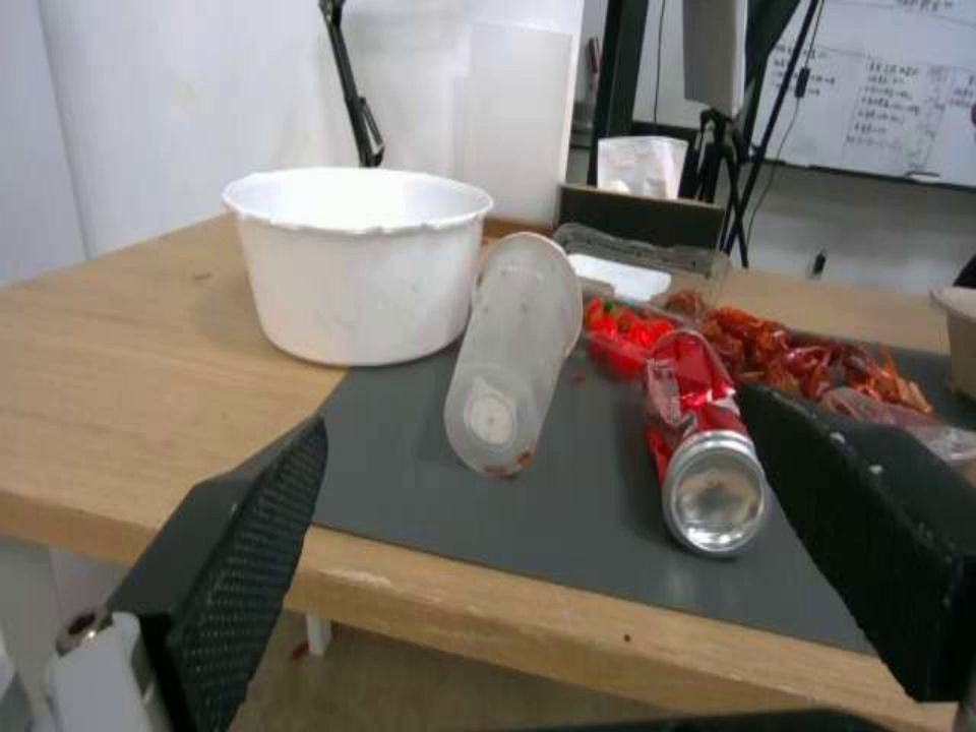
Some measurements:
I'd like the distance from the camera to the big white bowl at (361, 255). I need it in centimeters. 34.9 cm.
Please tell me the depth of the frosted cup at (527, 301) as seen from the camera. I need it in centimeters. 32.7 cm.
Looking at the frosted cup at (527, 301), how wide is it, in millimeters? 69 mm.
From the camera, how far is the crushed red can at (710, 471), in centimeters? 24.9 cm.
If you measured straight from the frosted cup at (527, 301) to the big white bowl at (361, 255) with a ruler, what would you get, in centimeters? 12.0 cm.
